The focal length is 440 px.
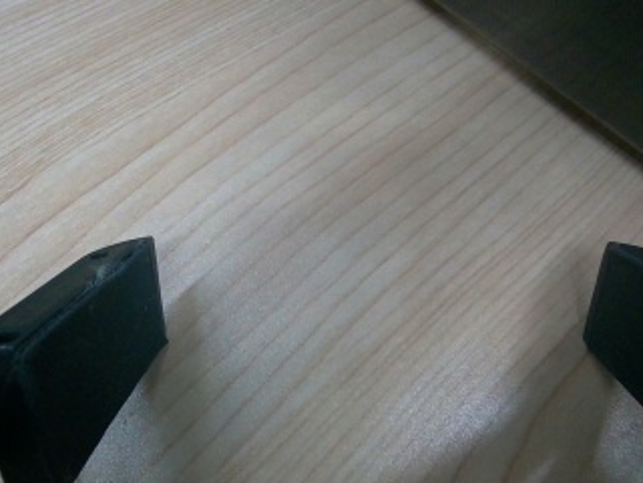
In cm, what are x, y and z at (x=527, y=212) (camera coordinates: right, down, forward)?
(5.1, -0.7, 10.6)

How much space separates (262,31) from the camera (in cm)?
13.6

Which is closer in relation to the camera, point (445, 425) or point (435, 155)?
point (445, 425)

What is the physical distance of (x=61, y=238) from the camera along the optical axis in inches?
4.19

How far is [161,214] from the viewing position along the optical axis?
0.109 metres

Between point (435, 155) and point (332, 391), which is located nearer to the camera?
point (332, 391)

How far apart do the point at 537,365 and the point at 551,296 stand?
0.016 metres

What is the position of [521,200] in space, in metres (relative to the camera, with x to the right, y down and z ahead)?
(0.050, -0.010, 0.108)

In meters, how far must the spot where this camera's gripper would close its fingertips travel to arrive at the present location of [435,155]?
0.035

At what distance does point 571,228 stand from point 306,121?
0.073m

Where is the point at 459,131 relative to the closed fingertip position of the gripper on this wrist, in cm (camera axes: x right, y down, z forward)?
(2.5, -3.7, 0.4)

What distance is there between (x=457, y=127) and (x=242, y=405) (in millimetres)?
88

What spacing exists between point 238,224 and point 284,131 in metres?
0.030

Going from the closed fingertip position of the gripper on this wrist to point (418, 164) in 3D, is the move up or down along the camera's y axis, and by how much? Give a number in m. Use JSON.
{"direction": "up", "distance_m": 0.028}

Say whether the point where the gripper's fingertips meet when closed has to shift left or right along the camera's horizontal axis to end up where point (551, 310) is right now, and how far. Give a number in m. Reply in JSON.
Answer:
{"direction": "right", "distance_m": 0.039}

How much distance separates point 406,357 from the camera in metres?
0.092

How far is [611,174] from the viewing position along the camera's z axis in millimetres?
111

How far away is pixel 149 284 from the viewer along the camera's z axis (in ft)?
0.265

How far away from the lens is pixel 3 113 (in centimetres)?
12.4

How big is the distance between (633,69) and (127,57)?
131mm

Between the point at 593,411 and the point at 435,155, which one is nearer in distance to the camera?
the point at 593,411

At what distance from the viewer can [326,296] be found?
0.323 feet

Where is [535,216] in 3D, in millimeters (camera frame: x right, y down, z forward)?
(53, -6, 106)

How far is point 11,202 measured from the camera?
111 mm
